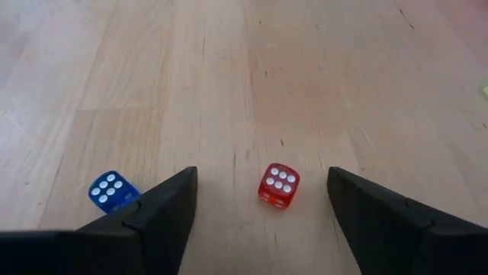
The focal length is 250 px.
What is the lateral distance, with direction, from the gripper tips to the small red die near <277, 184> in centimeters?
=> 0.3 centimeters right
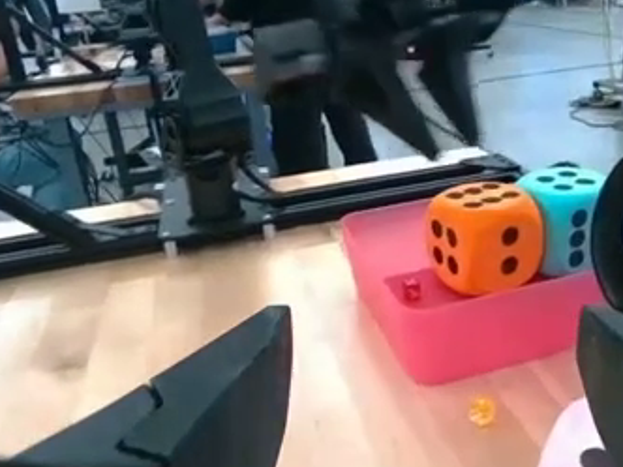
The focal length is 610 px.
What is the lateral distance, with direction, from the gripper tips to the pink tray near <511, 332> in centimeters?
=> 7.6 centimeters right
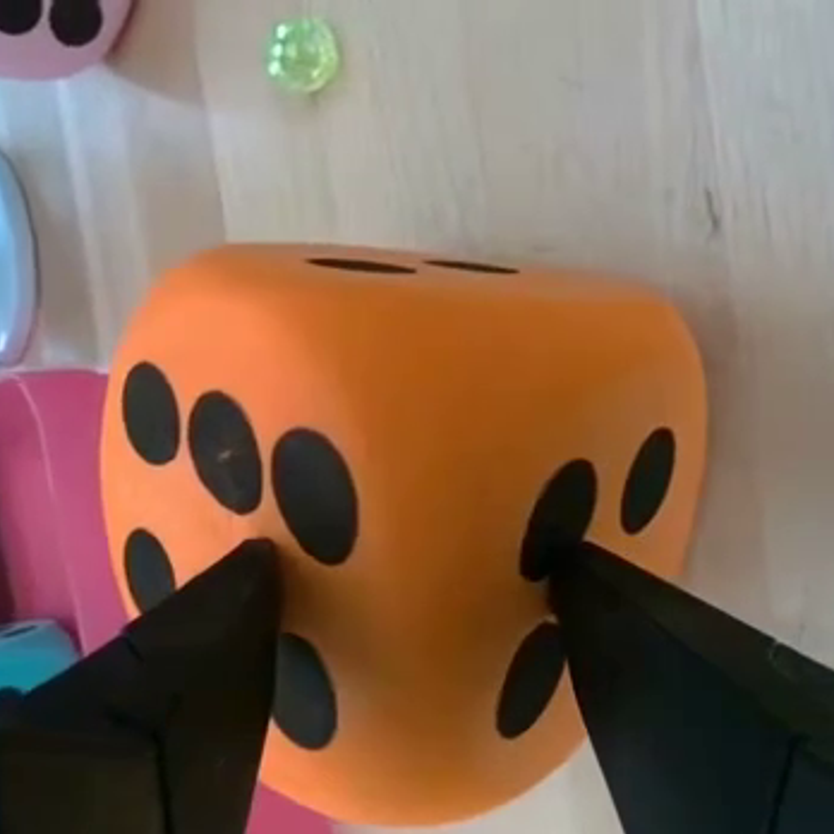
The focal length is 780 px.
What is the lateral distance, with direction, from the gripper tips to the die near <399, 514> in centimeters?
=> 0.4 centimeters left
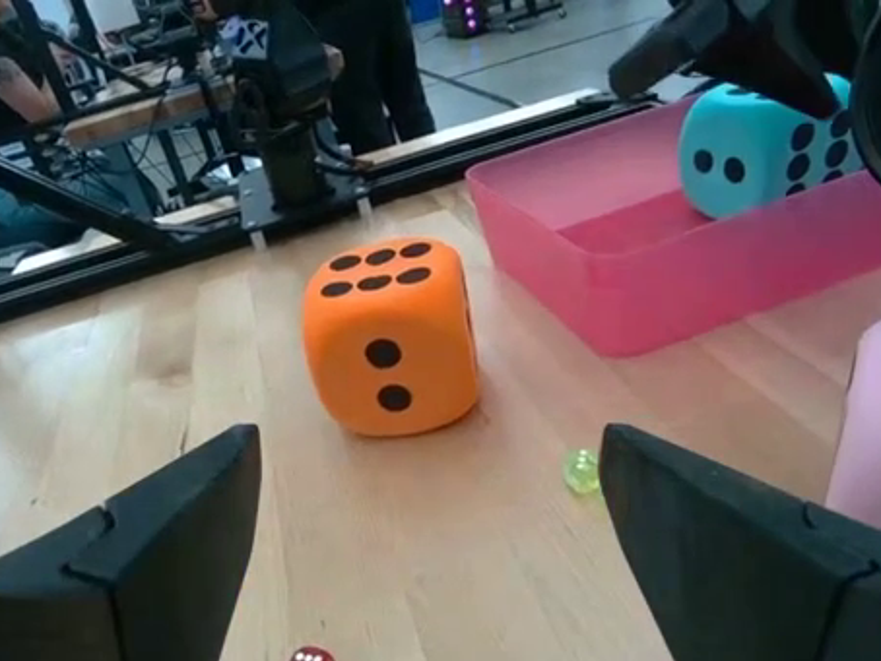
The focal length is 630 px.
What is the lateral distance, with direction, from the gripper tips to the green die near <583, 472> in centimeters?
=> 7.7 centimeters right
